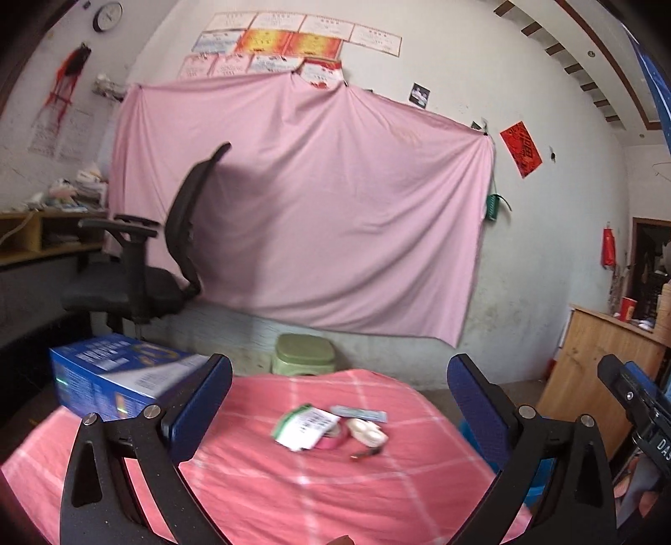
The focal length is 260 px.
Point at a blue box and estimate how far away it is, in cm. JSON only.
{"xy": [141, 373], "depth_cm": 19.4}
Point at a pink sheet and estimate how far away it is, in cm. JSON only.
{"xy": [341, 211], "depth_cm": 106.4}
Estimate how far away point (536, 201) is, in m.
1.25
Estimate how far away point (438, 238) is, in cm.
112.3
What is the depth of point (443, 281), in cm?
119.2
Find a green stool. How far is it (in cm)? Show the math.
Location: (299, 354)
Edges: (273, 354), (334, 354)
Size in pixels = 334 − 273 = 61 px
True size ≈ 23.6 cm
Distance from the camera = focal length × true size / size in pixels = 260 × 23.6 / 61 = 100.6 cm
